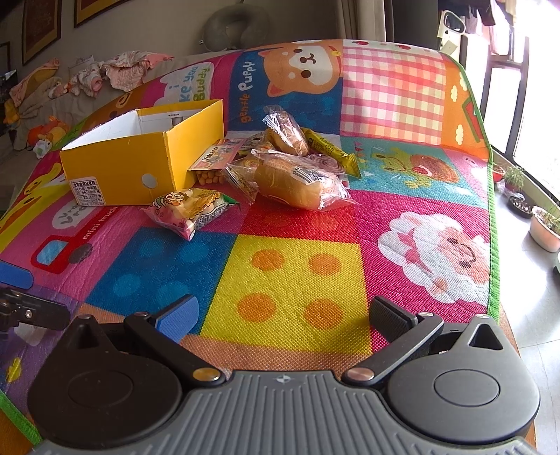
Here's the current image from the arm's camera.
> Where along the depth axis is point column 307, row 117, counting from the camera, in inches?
around 16.4 inches
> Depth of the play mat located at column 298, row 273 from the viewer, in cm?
around 17.9 centimetres
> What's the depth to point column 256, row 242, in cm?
around 20.5 centimetres
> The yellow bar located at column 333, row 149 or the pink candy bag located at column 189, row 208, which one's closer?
the pink candy bag
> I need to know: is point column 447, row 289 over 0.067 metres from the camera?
yes
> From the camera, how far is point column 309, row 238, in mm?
around 208 millimetres
